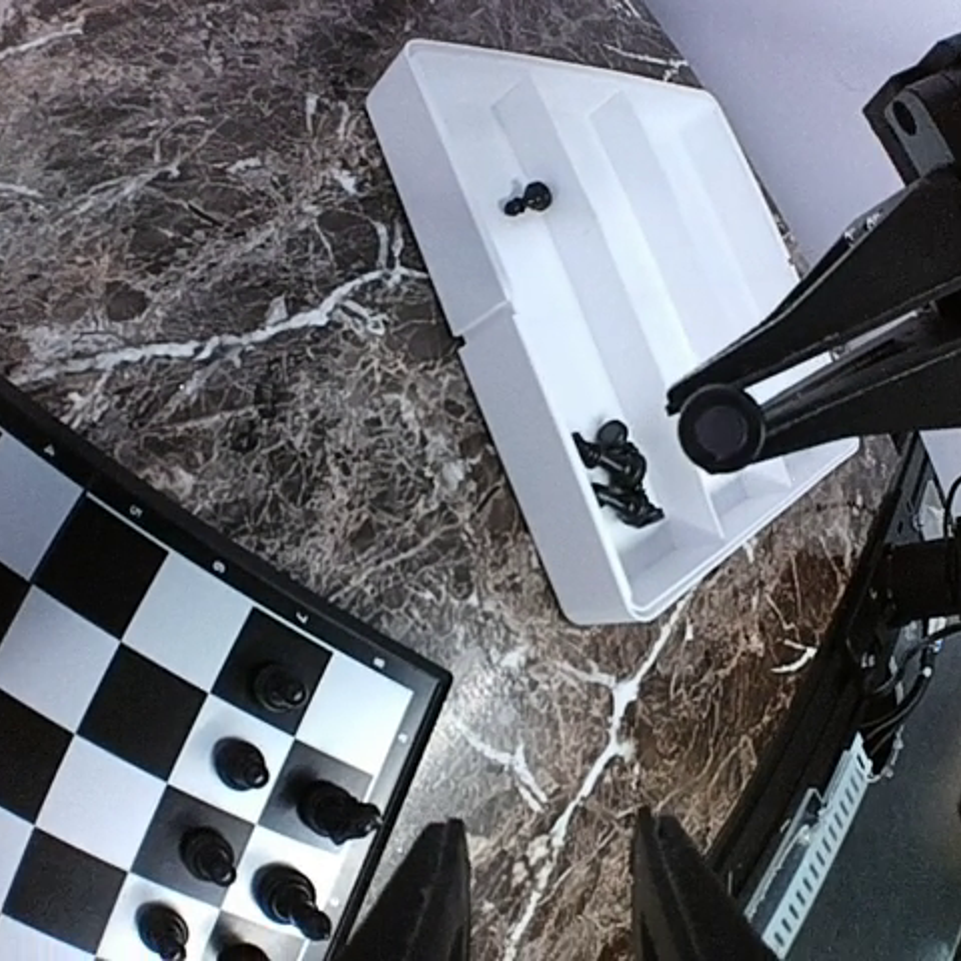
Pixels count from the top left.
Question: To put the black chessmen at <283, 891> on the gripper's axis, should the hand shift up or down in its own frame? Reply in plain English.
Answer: To aim directly at the black chessmen at <283, 891>, the end effector must shift, in its own frame, down.

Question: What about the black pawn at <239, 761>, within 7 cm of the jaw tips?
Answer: No

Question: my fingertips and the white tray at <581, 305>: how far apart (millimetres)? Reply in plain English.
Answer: From the fingertips, the distance to the white tray at <581, 305> comes to 289 mm.

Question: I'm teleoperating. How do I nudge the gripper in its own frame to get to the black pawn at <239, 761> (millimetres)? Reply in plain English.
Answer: The hand-frame displacement from the fingertips to the black pawn at <239, 761> is 93 mm to the left, 65 mm down and 71 mm forward.

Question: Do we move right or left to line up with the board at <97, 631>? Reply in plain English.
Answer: With the gripper as reference, the board at <97, 631> sits to the left.

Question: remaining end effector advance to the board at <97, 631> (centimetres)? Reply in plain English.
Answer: Depth-wise, along the approach, the board at <97, 631> lies in front of the fingers by 7.4 cm.

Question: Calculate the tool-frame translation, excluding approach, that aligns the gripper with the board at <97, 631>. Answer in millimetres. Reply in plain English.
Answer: The sideways and vertical offset from the gripper's axis to the board at <97, 631> is 131 mm to the left and 21 mm down.

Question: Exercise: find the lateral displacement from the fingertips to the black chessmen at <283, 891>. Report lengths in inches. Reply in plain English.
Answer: Centering the tool tip on the black chessmen at <283, 891> calls for a sideways translation of 3.2 in to the left.

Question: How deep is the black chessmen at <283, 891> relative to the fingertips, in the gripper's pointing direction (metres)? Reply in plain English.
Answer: The approach depth from the fingertips to the black chessmen at <283, 891> is about 0.049 m.

